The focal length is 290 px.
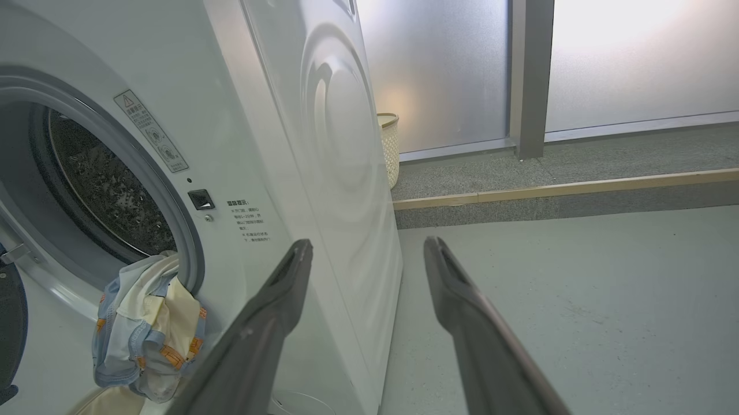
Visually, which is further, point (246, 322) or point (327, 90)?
point (327, 90)

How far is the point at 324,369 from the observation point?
1.293 ft

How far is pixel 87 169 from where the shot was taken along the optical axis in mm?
489

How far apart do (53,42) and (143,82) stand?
11.0 centimetres

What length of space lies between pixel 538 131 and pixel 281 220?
3.615 feet

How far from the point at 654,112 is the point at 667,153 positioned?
0.740 ft

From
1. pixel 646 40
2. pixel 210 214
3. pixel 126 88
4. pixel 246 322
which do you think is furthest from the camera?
pixel 646 40

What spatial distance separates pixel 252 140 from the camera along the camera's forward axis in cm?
23.7

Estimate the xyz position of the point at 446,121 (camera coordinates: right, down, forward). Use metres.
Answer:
(0.336, -0.360, 1.196)

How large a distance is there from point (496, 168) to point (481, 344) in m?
1.13

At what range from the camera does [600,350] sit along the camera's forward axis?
556mm

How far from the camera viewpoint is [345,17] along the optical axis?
0.45 metres

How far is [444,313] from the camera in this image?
9.0cm

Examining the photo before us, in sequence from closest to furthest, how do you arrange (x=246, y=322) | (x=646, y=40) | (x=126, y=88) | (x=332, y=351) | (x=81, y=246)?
1. (x=246, y=322)
2. (x=126, y=88)
3. (x=332, y=351)
4. (x=81, y=246)
5. (x=646, y=40)

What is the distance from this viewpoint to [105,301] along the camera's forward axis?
1.300 ft

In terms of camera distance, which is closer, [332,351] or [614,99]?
[332,351]

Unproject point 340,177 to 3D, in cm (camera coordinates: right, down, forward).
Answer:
(-3.8, -4.2, 40.9)

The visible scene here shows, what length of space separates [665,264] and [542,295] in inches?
13.34

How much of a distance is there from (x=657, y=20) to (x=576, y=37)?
9.82 inches

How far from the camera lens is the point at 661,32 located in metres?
0.89

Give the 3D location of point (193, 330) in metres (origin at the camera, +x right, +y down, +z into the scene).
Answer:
(-0.247, 0.177, 0.400)

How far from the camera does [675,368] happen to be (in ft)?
1.61

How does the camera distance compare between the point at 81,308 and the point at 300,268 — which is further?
the point at 81,308
